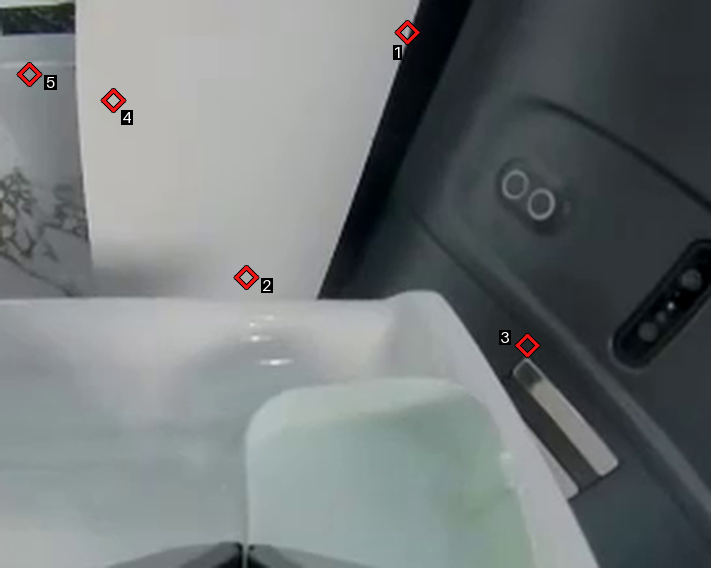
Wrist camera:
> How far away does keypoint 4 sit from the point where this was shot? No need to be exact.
24 centimetres.
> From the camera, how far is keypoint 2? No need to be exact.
38 centimetres.
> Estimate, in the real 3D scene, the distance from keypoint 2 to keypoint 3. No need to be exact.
26 centimetres.
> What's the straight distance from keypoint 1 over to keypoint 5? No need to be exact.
39 centimetres.
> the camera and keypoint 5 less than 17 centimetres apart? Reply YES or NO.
NO.
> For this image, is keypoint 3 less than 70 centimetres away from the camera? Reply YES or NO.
YES.
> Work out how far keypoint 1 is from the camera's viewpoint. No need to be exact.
30 centimetres.
